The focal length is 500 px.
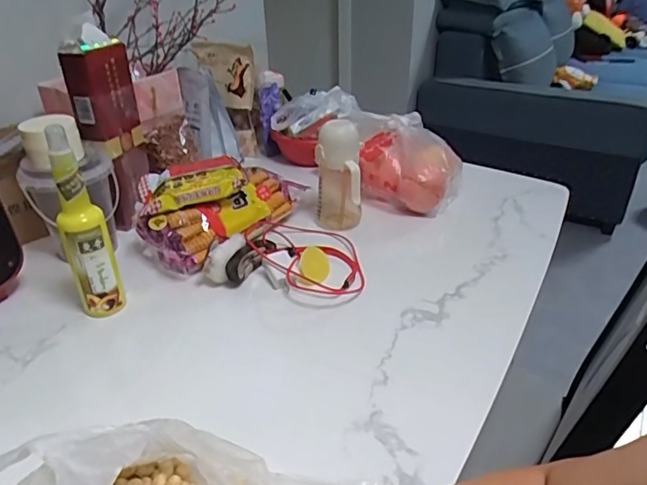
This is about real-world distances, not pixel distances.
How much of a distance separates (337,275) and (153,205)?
0.930 ft

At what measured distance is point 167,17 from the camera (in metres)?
0.945

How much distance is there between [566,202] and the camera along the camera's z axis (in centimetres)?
87.6

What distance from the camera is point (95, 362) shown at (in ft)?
2.006

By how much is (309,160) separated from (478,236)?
0.380 metres

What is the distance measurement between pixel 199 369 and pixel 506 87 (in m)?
2.047

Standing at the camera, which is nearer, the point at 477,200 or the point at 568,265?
the point at 477,200

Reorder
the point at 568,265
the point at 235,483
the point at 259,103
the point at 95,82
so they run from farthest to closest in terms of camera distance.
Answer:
the point at 568,265 → the point at 259,103 → the point at 95,82 → the point at 235,483

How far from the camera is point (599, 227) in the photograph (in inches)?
86.98

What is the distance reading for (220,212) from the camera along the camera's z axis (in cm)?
75.2

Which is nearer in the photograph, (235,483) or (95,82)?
(235,483)

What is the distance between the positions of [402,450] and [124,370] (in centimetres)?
36.0

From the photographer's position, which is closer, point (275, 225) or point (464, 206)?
point (275, 225)

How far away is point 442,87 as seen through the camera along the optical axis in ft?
8.748

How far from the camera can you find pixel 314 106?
98.8 centimetres

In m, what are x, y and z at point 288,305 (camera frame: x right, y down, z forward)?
(-0.047, 0.083, 0.658)

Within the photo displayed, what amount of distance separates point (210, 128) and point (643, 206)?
211.8 centimetres

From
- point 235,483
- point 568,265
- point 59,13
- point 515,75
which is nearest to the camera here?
point 235,483

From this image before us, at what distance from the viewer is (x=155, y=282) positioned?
2.338ft

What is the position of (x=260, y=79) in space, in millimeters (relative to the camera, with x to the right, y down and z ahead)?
(-136, -350, 1072)

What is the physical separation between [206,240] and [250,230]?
8.6 centimetres

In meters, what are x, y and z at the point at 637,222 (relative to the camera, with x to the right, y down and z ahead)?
(1.466, -0.093, 2.327)

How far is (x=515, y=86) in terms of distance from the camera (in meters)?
2.194
